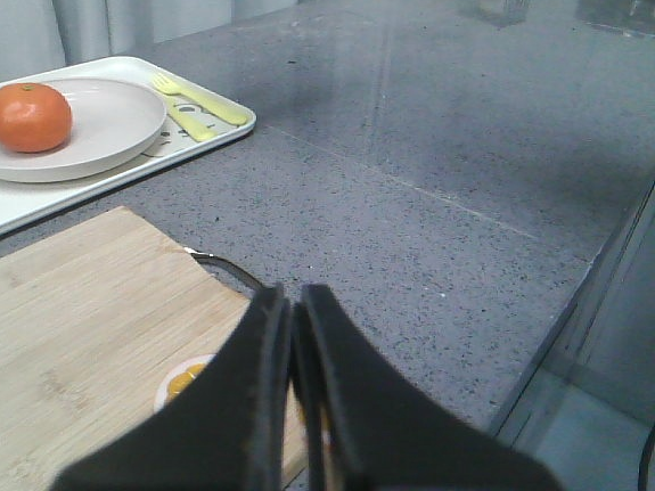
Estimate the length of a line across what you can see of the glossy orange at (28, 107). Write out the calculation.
True span ≈ 6.1 cm
Edges: (28, 83), (28, 152)
Span in the image = 152 - 83 = 69 px
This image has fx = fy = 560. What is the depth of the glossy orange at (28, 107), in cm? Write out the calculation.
Depth = focal length * true span / span in the image = 560 * 6.1 / 69 = 49.5 cm
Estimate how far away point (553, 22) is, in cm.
97.0
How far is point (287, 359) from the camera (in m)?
0.11
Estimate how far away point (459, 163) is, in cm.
54.2
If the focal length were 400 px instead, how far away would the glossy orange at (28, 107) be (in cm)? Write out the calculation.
Depth = focal length * true span / span in the image = 400 * 6.1 / 69 = 35.4 cm
